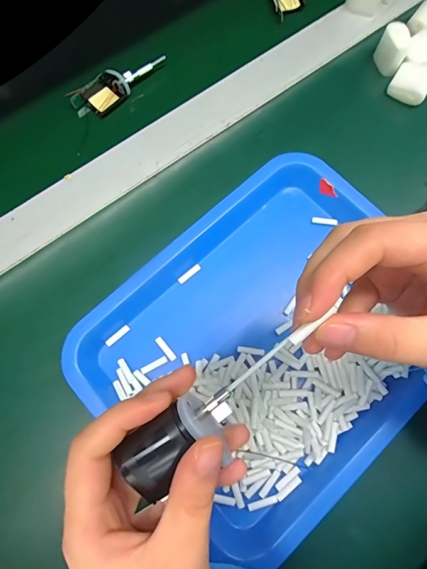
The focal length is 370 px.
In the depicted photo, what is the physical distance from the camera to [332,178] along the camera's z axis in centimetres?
33.1

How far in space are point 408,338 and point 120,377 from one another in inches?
8.95

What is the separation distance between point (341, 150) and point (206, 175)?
0.144 metres

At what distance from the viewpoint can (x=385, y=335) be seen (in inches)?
5.66

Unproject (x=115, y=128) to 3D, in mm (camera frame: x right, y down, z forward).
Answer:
(-105, -168, 400)

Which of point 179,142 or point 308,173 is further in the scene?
point 179,142

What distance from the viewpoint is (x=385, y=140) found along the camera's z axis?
15.04 inches

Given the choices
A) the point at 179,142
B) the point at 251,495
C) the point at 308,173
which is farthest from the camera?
the point at 179,142

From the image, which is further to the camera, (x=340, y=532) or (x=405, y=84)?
(x=405, y=84)

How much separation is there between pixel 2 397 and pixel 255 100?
375 mm

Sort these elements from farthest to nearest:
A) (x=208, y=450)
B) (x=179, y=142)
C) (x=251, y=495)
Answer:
1. (x=179, y=142)
2. (x=251, y=495)
3. (x=208, y=450)

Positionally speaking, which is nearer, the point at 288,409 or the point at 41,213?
the point at 288,409

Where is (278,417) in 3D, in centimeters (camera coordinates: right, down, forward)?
(5.1, 10.5, 29.0)

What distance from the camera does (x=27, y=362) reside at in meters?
0.326

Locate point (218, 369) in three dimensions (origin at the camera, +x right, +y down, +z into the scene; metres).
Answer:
(0.004, 0.069, 0.302)

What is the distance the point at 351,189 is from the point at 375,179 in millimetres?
65

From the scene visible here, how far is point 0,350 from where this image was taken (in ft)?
1.051

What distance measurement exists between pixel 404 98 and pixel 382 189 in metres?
0.101

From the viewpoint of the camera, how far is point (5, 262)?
0.338 metres

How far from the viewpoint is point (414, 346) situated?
0.474 ft

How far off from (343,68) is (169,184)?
22.1cm

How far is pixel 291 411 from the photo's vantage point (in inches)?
11.57

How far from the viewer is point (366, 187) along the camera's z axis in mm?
375
